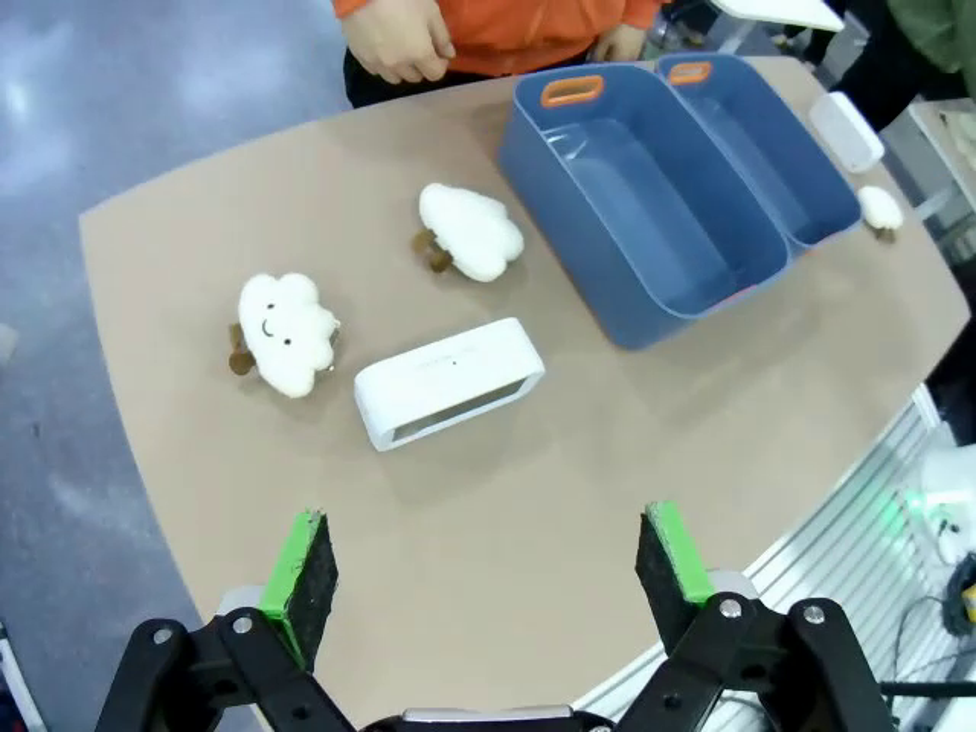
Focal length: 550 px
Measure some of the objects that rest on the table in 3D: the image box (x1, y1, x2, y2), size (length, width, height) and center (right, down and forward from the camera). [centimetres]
1. white rectangular box: [354, 317, 544, 451]; [13.3, 5.2, 7.3]; [-3.4, 1.8, 41.6] cm
2. blue plastic bin: [500, 64, 790, 349]; [28.1, 21.4, 9.6]; [14.9, -17.4, 52.0] cm

